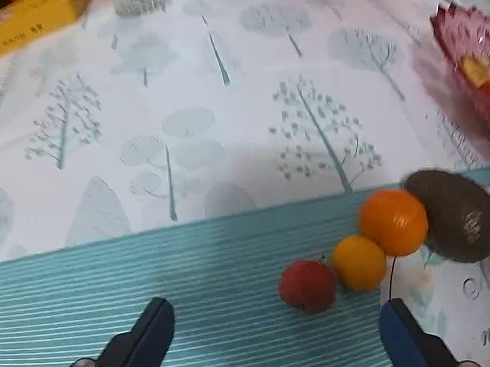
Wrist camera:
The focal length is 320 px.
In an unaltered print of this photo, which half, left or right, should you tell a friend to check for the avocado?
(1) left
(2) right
2
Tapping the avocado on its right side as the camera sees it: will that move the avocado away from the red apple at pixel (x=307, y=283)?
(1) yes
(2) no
2
